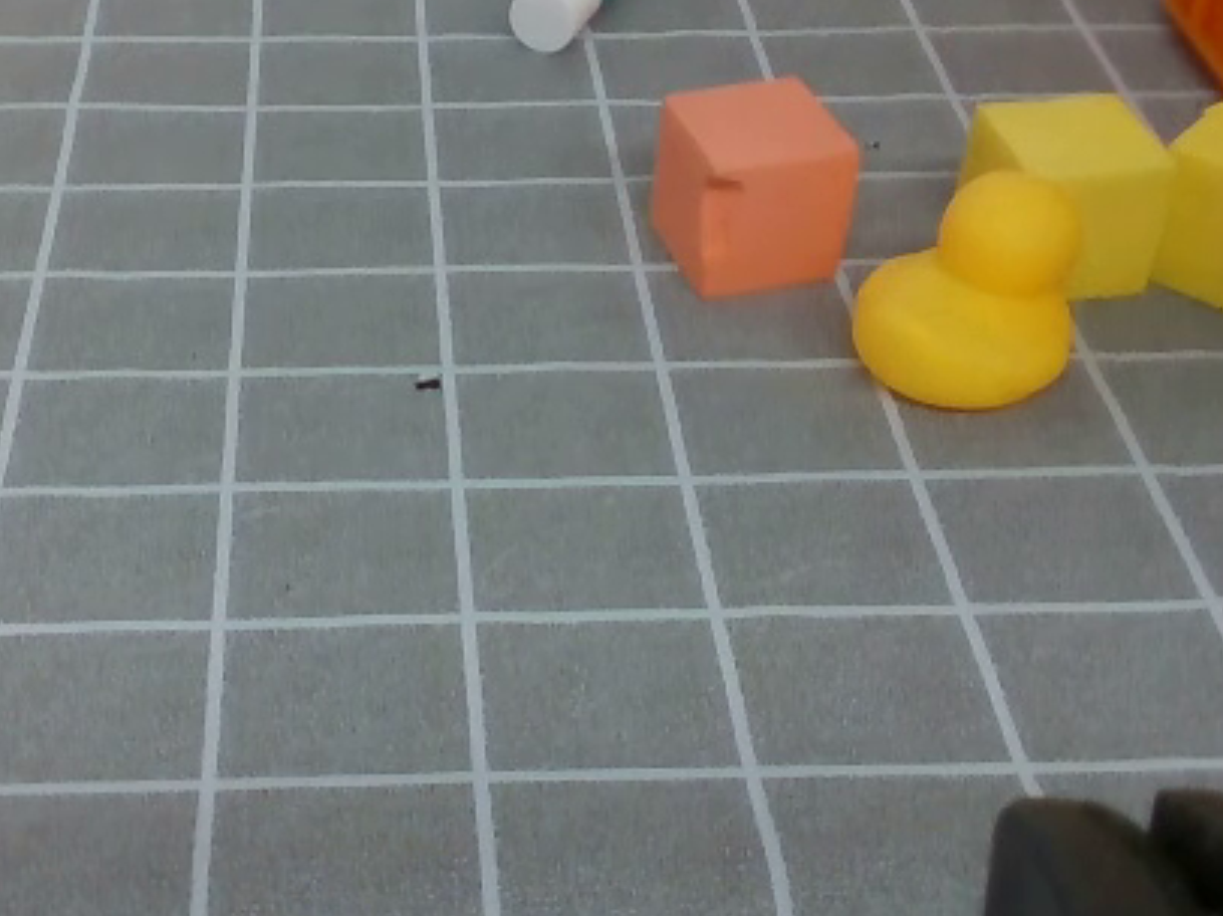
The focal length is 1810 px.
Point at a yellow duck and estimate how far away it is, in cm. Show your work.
Position in the image: (962, 326)
Endpoints: (955, 408), (975, 180)
Span in the image = √((975 - 955)² + (408 - 180)²) = 229 px
Physical span ≈ 5.1 cm
Depth = focal length · physical span / span in the image = 1810 · 5.1 / 229 = 40.3 cm
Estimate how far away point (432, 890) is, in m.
0.317
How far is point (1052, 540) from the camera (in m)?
0.380
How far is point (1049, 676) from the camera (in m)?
0.352
